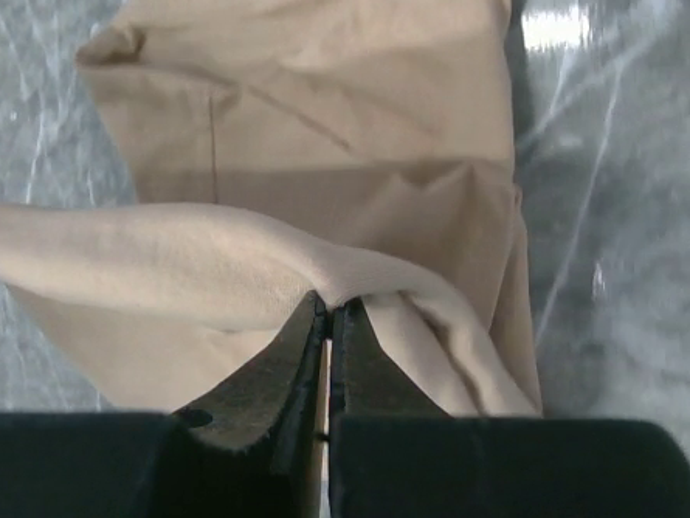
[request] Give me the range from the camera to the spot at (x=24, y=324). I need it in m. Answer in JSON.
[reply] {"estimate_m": 0.509}
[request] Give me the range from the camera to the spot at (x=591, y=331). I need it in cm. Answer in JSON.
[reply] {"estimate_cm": 24.6}
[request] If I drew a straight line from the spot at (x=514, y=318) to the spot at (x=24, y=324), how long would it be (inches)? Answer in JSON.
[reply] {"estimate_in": 16.9}
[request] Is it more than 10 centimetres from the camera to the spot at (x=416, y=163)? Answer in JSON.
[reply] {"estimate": true}
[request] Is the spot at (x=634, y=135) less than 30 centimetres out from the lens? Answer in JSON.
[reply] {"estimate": true}
